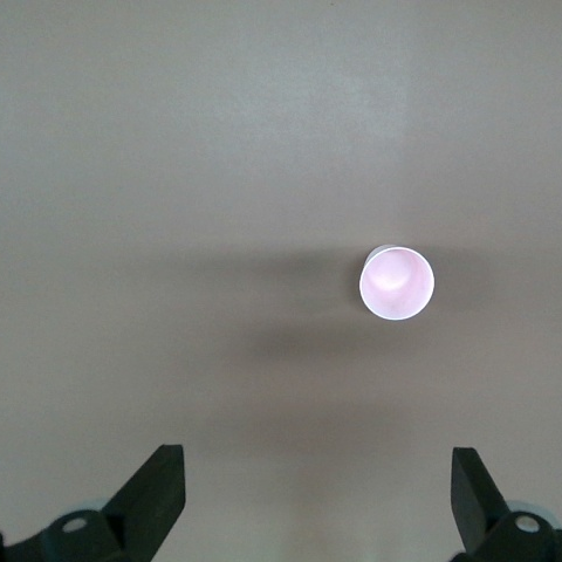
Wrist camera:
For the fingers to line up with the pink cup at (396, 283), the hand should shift 6.6 cm right.
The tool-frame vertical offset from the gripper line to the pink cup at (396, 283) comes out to 3.2 cm up.
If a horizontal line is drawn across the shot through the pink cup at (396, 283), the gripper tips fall below it.
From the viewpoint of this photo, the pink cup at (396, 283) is 53.9 cm away.
